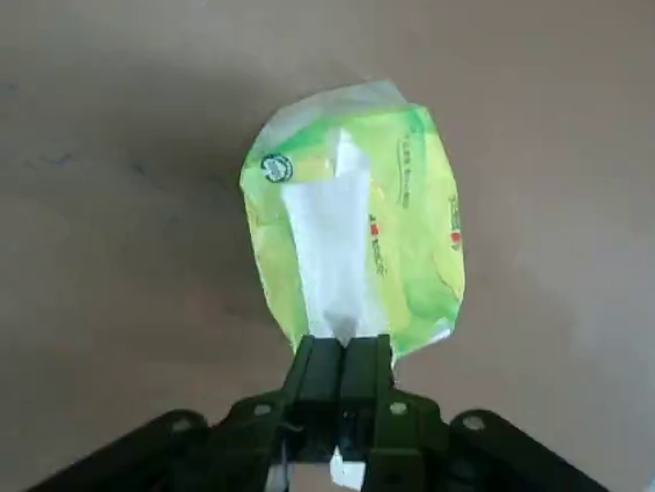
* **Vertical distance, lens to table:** 25.1 cm
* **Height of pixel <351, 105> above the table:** 3.5 cm
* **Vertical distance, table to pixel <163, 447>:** 17.3 cm
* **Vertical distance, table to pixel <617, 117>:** 0.0 cm
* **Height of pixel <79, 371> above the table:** 0.0 cm
